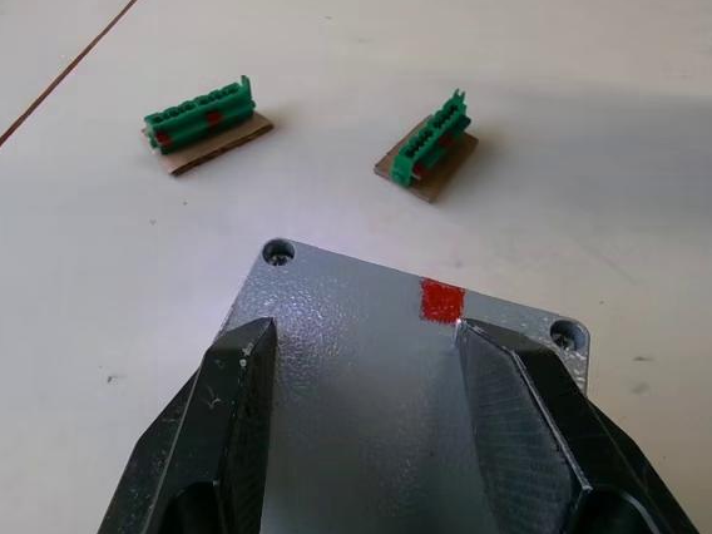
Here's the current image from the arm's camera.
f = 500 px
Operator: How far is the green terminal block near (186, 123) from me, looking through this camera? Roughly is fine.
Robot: I'd say 20 centimeters.
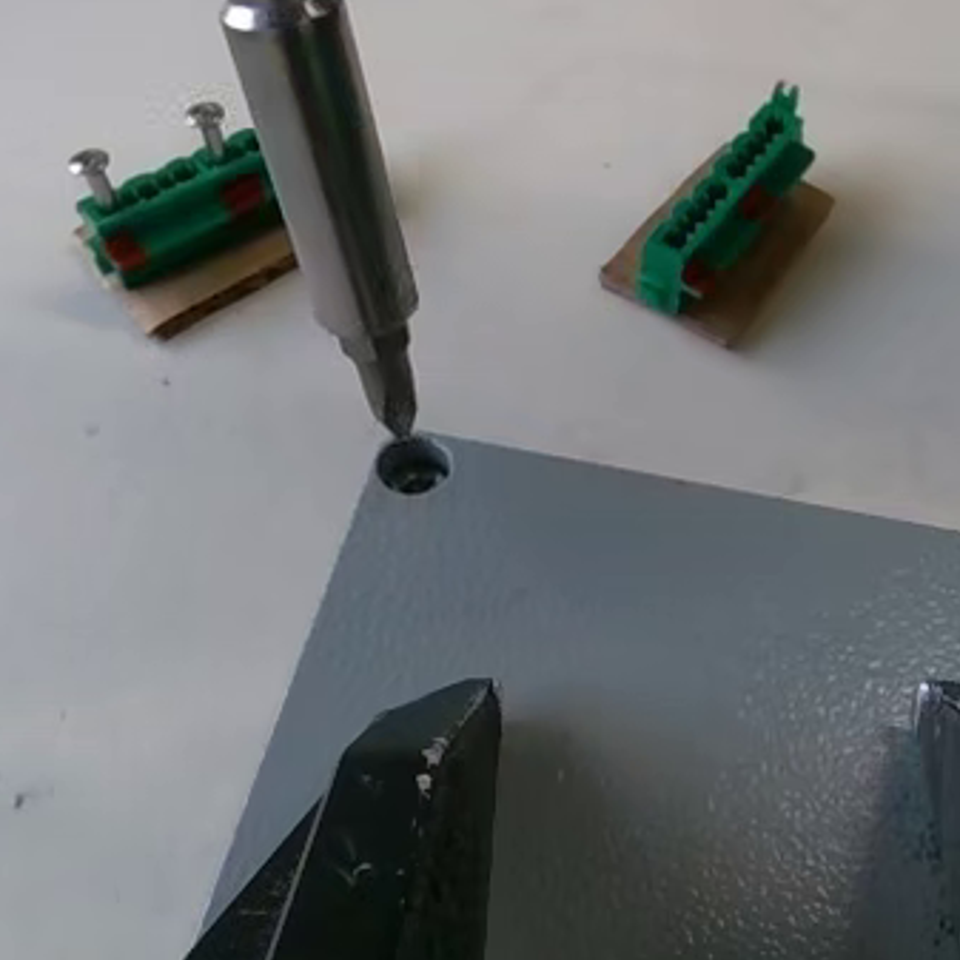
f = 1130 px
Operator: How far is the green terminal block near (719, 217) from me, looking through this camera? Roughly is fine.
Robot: I'd say 19 centimeters.
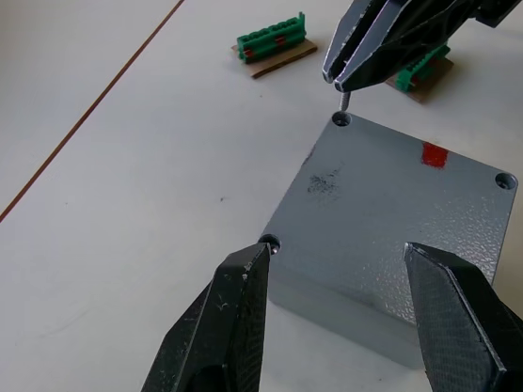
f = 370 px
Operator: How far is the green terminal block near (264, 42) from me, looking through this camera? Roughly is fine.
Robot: I'd say 23 centimeters.
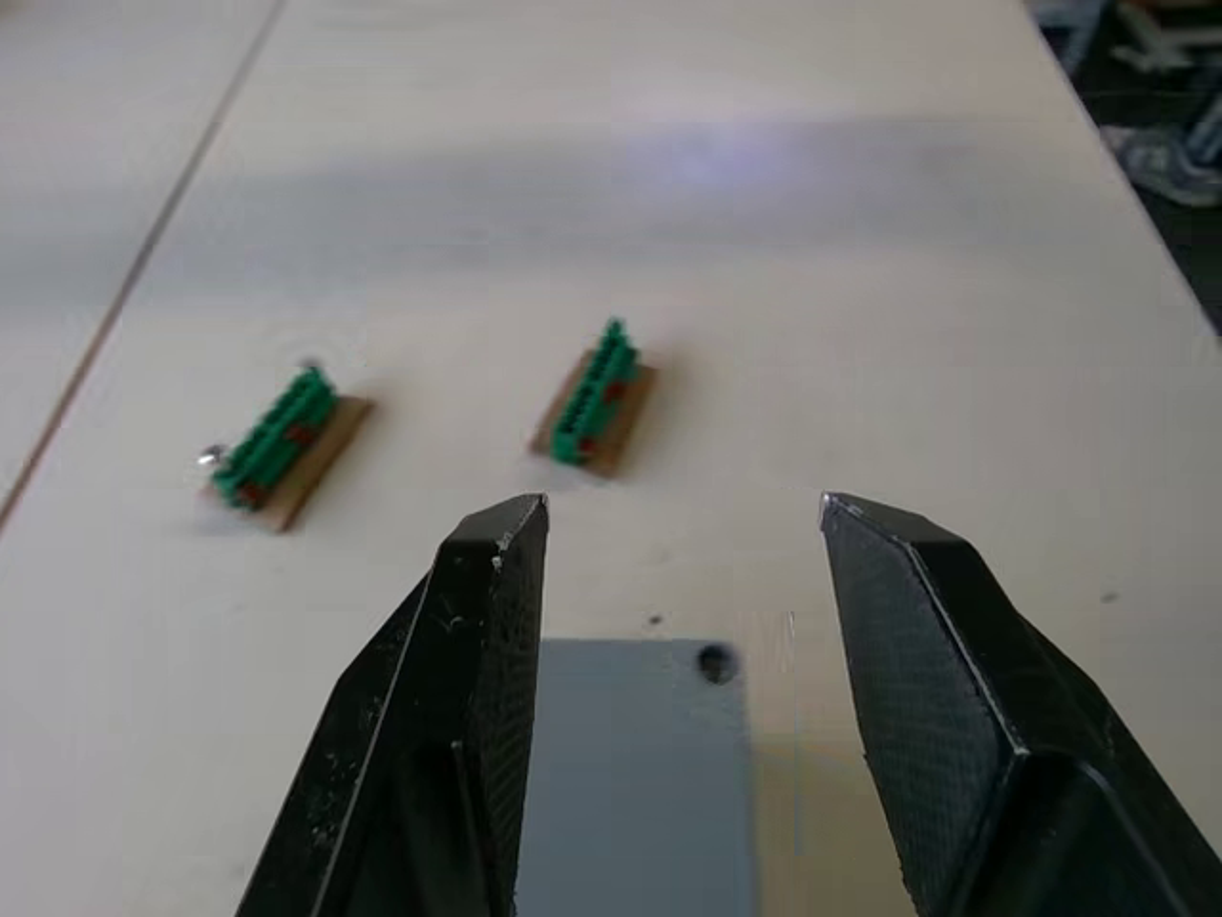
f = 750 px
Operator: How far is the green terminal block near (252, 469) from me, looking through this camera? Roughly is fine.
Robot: I'd say 22 centimeters.
